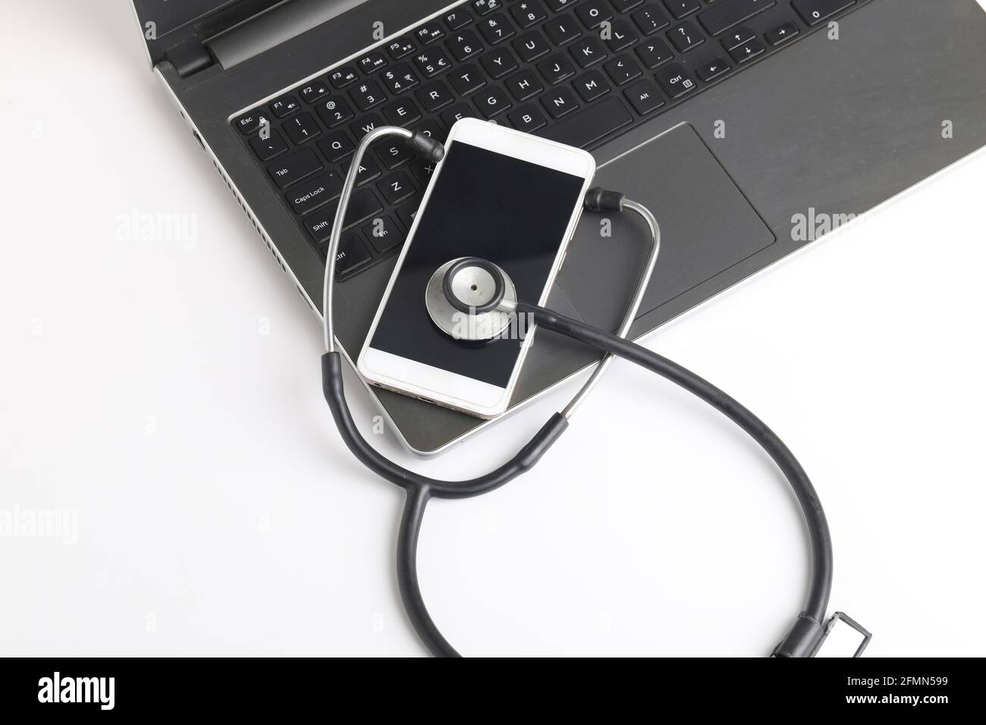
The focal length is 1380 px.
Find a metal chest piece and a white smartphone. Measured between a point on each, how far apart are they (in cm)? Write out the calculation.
Metal chest piece: at (470, 299), depth ≈ 66.6 cm
White smartphone: at (496, 228), depth ≈ 69.5 cm
Difference in the image plane ≈ 3.9 cm
Depth difference = 69.5 − 66.6 = 2.9 cm
Straight-line distance = √(difference in the image plane² + depth difference²) = √(3.9² + 2.9²) = 4.9 cm
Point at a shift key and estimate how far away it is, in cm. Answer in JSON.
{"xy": [353, 214], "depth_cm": 70.0}
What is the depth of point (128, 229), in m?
0.73
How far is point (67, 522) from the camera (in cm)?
67.3
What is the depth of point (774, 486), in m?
0.69
